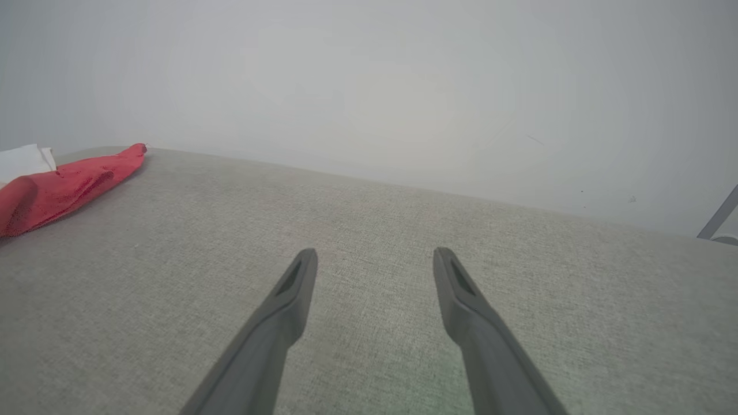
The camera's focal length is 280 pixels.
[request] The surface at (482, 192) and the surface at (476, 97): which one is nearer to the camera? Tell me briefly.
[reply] The surface at (476, 97), I think.
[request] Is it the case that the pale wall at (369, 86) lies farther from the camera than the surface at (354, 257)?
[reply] yes
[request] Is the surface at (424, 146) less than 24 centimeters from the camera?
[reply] no
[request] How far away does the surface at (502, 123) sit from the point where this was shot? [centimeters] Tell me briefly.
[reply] 36.2 centimeters, roughly.
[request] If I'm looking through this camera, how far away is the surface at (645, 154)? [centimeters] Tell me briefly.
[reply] 32.7 centimeters from the camera.
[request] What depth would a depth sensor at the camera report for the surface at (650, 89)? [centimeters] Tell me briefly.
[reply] Around 29.4 centimeters.
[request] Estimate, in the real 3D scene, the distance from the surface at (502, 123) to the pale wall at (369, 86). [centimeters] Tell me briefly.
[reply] Roughly 18.3 centimeters in a straight line.
